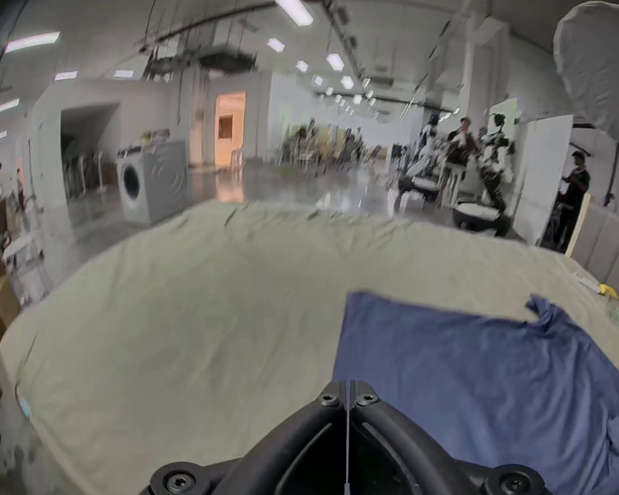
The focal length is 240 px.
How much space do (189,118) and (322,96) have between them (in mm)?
3948

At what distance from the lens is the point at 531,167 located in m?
2.235

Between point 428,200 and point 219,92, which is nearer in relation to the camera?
point 428,200

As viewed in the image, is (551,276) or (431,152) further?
(431,152)

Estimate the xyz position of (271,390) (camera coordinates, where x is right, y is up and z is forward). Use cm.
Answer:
(-5.5, -18.3, 27.9)

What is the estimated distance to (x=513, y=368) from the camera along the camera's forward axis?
276 millimetres

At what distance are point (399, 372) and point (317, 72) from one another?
8.198 metres

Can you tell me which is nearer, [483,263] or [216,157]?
[483,263]

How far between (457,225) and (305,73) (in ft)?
22.034

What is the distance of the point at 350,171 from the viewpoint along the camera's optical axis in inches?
236.74

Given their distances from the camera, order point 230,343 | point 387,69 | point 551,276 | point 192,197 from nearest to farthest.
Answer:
1. point 230,343
2. point 551,276
3. point 192,197
4. point 387,69

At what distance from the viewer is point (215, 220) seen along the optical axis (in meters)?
0.893

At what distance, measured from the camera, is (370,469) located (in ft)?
0.203

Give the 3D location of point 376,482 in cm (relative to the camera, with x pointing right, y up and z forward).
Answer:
(2.1, -8.5, 5.7)

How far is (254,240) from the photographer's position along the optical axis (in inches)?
28.44

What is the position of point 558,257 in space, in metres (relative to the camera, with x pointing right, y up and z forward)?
(1.226, -0.001, 0.764)

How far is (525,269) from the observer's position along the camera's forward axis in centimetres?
62.8

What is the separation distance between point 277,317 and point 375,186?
474.9 cm

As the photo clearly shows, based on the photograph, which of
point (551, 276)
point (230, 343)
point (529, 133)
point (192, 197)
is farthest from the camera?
point (192, 197)

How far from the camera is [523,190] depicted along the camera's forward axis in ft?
8.114

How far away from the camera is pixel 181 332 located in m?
0.368

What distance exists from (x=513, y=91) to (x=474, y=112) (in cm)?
144.1

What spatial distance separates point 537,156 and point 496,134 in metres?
0.902
